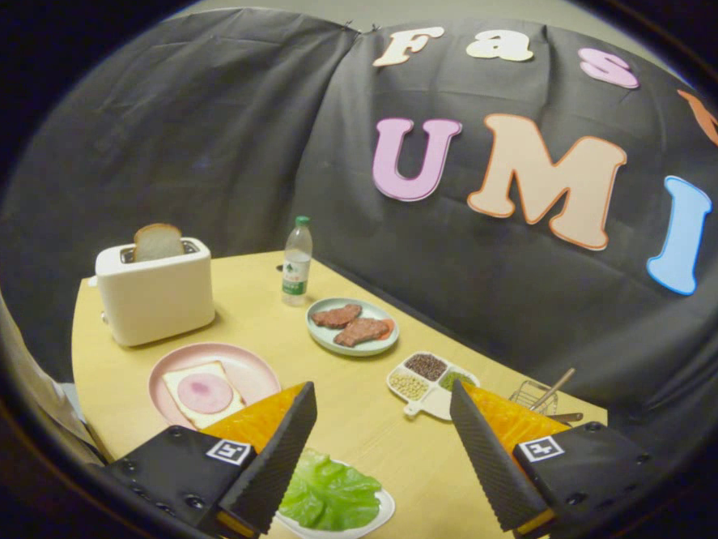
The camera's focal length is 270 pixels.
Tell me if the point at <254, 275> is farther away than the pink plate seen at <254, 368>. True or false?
True
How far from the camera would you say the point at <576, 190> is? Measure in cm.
Roughly 40.0cm
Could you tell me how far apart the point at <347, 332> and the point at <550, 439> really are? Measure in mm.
Roughly 496mm
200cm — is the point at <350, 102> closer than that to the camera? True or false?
True
